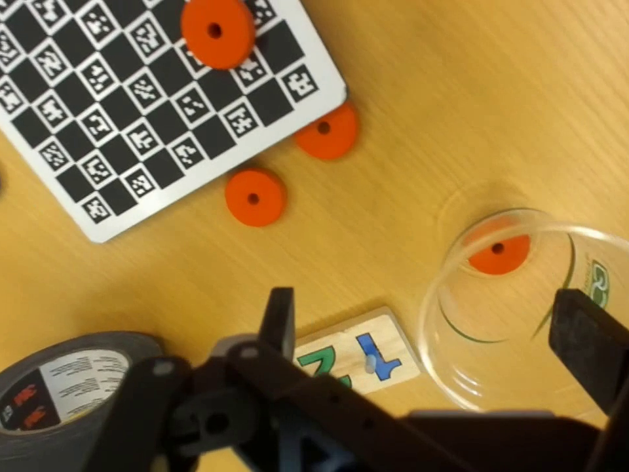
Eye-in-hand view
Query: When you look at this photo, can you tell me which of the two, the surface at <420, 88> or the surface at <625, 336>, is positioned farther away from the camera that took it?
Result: The surface at <420, 88>.
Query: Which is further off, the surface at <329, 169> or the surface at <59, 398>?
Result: The surface at <59, 398>.
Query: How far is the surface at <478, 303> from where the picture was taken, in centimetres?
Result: About 30.6 centimetres.
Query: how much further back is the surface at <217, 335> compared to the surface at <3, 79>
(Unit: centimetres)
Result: About 6.2 centimetres.
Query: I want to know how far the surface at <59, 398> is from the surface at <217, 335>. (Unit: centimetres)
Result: About 11.8 centimetres.
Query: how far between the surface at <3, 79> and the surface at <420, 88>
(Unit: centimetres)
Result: About 24.2 centimetres.
